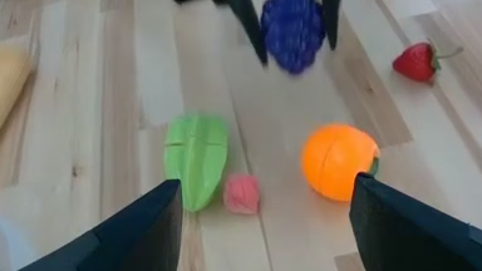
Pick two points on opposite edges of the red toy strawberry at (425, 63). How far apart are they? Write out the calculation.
True size: about 3.2 cm
Endpoints: (423, 82), (429, 44)
Size in the image = sqrt((429 - 423)^2 + (82 - 44)^2) = 38 px
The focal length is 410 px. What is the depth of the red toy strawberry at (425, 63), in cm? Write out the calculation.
Depth = focal length * true size / size in the image = 410 * 3.2 / 38 = 34.5 cm
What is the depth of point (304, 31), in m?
0.26
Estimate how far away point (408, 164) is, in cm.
30.8
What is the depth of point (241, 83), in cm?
38.4
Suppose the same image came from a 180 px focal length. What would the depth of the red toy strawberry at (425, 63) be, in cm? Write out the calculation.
Depth = focal length * true size / size in the image = 180 * 3.2 / 38 = 15.2 cm
